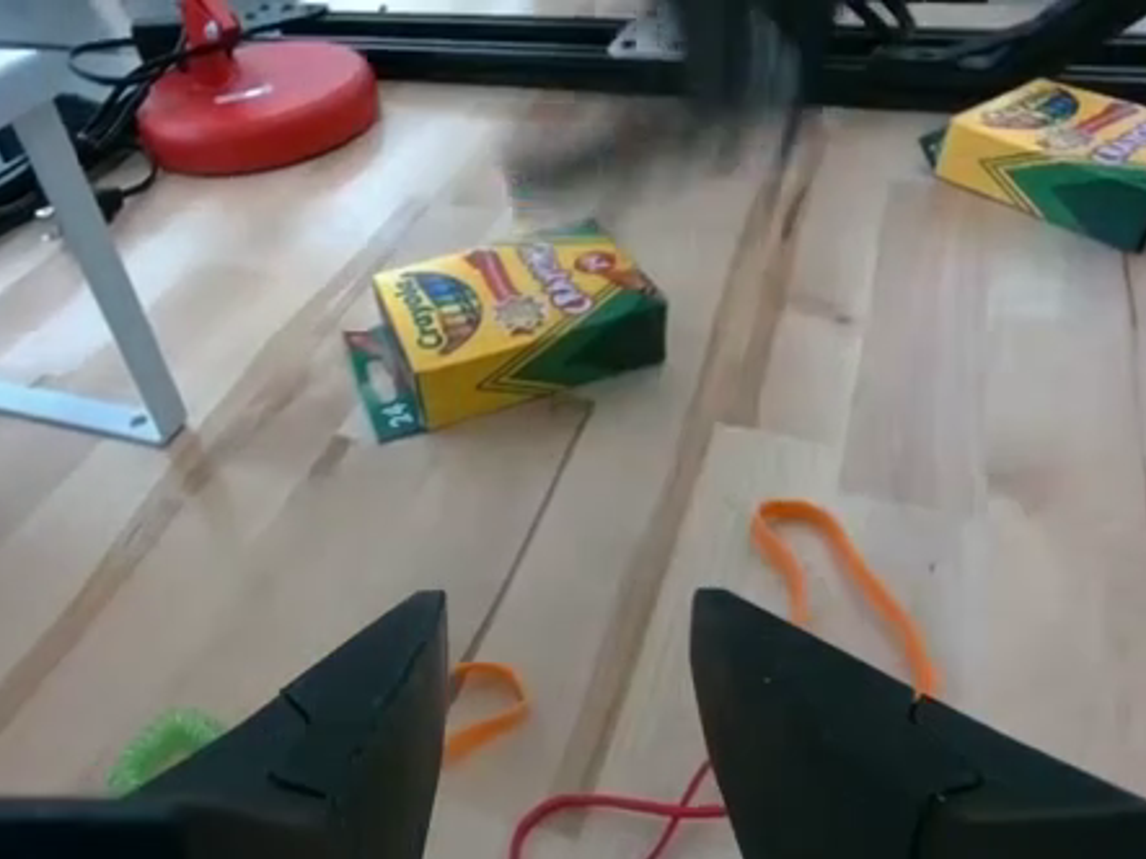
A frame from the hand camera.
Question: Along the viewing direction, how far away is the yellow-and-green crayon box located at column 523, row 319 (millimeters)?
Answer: I'd estimate 306 millimeters.

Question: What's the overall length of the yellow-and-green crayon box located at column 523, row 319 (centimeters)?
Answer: It measures roughly 12.3 centimeters.

